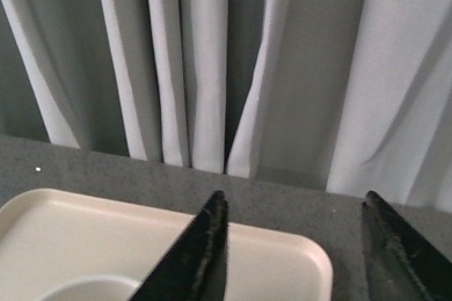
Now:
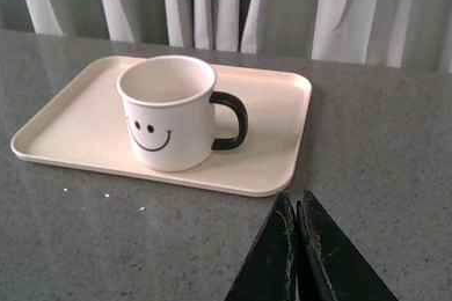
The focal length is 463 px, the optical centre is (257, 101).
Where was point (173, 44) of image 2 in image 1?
[134, 156]
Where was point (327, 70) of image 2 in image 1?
[352, 217]
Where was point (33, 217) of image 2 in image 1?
out of view
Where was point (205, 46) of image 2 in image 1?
[178, 163]
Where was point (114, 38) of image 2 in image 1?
[54, 141]
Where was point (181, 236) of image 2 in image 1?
out of view
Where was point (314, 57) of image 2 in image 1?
[331, 189]
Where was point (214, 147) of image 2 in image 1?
out of view
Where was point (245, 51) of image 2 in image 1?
[233, 174]
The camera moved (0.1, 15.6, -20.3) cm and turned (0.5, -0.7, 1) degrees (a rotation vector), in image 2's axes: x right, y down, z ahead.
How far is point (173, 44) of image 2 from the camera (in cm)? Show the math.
Match in image 1: (134, 156)
Lens distortion: small
Without the rotation = (134, 156) rotated by (-0.5, 0.7, -1) degrees = (141, 162)
Shift in y = 162 - 44 = 118 px
Pixels from centre = 162 - 101 = 61 px
Depth = (focal length × move down - pixels from centre × move ahead) / shift = (463 × 15.6 - 61 × (-20.3)) / 118 = (7222.8 - (-1238.3)) / 118 = 8461.1 / 118 = 71.7 cm
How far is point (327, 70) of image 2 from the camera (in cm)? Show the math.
Match in image 1: (352, 217)
Lens distortion: small
Without the rotation = (352, 217) rotated by (-0.5, 0.7, -1) degrees = (360, 220)
Shift in y = 220 - 70 = 150 px
Pixels from centre = 220 - 101 = 119 px
Depth = (focal length × move down - pixels from centre × move ahead) / shift = (463 × 15.6 - 119 × (-20.3)) / 150 = (7222.8 - (-2415.7)) / 150 = 9638.5 / 150 = 64.3 cm
